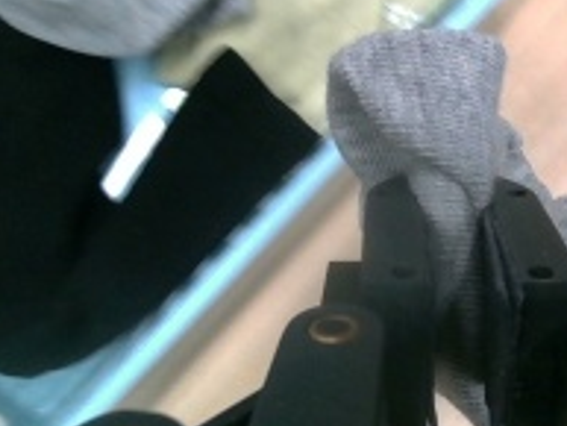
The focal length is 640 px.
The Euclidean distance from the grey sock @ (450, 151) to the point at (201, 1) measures seventeen centimetres.
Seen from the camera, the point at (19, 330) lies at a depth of twenty-four centimetres.
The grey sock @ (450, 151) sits nine centimetres from the camera.
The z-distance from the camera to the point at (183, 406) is twenty-seven centimetres.
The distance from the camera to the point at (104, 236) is twenty-five centimetres.
